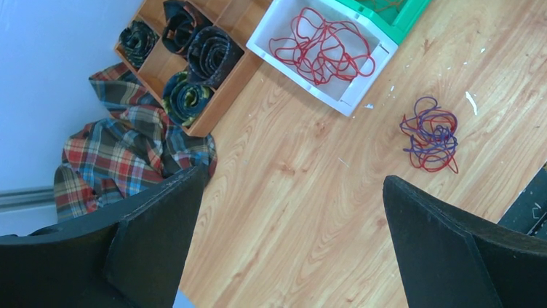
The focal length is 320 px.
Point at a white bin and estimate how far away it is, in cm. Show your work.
Location: (340, 93)
Endpoints: (268, 8), (374, 80)
Size in the image = √((374 - 268)² + (80 - 8)²) = 128 px
True size ≈ 18.6 cm
Depth = focal length × true size / size in the image = 320 × 18.6 / 128 = 46.5 cm
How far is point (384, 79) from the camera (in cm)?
46.9
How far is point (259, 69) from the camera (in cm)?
55.2
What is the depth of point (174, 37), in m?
0.549
